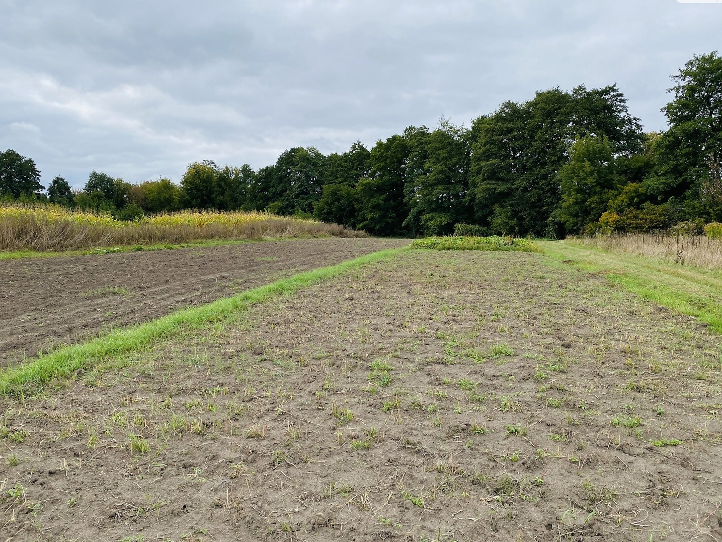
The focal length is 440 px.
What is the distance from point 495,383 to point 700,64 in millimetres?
33054

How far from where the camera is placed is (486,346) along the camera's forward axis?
5573mm

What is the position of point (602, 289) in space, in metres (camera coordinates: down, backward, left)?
(0.41, -9.59, -5.37)

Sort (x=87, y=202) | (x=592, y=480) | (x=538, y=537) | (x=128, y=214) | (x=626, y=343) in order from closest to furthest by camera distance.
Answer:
(x=538, y=537) → (x=592, y=480) → (x=626, y=343) → (x=128, y=214) → (x=87, y=202)

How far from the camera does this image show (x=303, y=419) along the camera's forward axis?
3.68 meters

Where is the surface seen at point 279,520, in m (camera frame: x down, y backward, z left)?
(1.39, -2.44, 0.45)

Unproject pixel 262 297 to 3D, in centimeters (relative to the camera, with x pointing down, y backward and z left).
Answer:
(52, -869, 194)

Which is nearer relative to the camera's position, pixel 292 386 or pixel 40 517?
pixel 40 517

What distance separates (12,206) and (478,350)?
21311 mm

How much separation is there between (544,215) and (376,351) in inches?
1520

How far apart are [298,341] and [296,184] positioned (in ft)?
192

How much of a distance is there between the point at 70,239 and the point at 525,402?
58.5 ft

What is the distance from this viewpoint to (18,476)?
2.94 metres

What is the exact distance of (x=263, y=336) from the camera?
20.1 ft

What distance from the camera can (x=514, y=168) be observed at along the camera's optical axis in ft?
138

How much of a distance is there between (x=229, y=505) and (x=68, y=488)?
43.4 inches

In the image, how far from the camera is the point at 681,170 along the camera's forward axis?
2798 centimetres

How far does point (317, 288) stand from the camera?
393 inches

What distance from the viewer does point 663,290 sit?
9.06m

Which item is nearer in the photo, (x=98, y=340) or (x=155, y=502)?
(x=155, y=502)

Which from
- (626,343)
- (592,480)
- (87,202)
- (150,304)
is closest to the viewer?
(592,480)

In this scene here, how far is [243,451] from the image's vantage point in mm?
3179

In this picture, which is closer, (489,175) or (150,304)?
(150,304)
